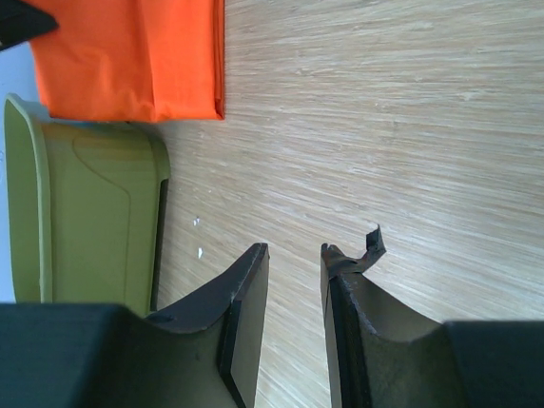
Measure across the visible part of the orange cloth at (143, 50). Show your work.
Physical span ≈ 20.4 cm
Opposite edges: (32, 50), (223, 50)
Span in the image = 223 - 32 = 191 px
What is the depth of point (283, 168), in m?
0.370
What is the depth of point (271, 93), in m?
0.374
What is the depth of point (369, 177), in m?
0.298
